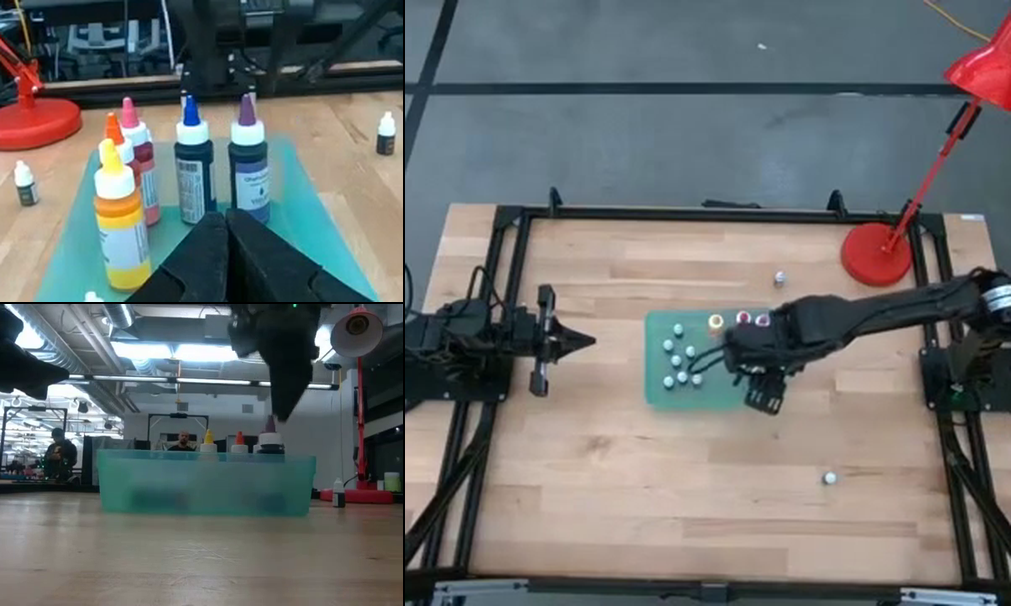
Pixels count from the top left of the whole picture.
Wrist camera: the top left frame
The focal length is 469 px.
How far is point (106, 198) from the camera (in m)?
0.33
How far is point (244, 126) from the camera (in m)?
0.39
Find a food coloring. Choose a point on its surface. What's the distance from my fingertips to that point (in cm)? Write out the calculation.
Where the fingertips would meet: pixel (228, 230), depth ≈ 11.0 cm
Food coloring: pixel (184, 174), depth ≈ 42.5 cm
Ahead = object depth − fingertip depth = 42.5 − 11.0 = 31.5 cm
Right of the fingertips ≈ -1.1 cm
Down from the fingertips ≈ 0.4 cm
Straight-line distance = √(ahead² + right² + down²) = √(31.5² + (-1.1)² + 0.4²) = 31.5 cm
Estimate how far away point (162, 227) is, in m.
0.44
